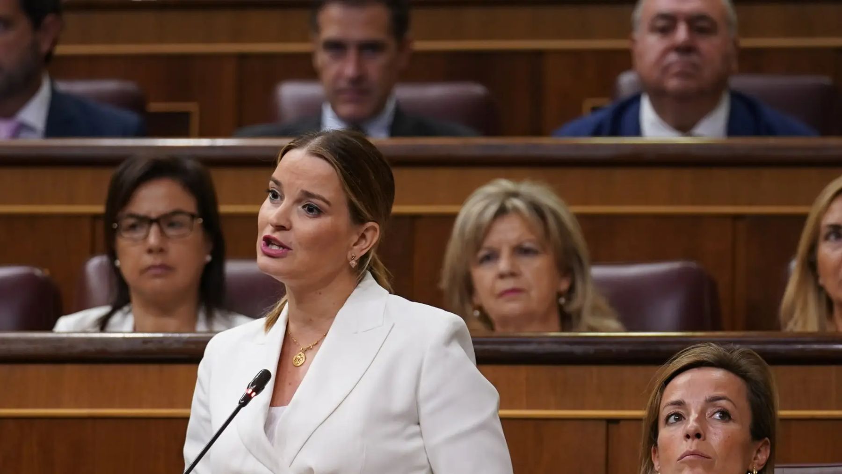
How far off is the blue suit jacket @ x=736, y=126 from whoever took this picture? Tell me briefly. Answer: That's 3.56 metres.
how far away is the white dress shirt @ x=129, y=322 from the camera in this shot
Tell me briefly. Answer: It's 3.13 metres away.
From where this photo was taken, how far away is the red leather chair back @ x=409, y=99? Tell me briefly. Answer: Close to 3.80 metres.
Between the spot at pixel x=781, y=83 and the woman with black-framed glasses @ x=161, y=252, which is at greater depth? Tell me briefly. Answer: The more distant is the spot at pixel x=781, y=83.
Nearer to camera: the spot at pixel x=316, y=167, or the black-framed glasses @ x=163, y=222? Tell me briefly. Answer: That would be the spot at pixel x=316, y=167.
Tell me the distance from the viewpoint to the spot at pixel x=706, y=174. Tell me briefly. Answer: 3.31 metres, roughly.
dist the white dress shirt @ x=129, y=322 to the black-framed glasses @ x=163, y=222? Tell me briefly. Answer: Straight line: 0.17 metres.
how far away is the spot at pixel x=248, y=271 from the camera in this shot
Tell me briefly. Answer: Around 3.24 metres.
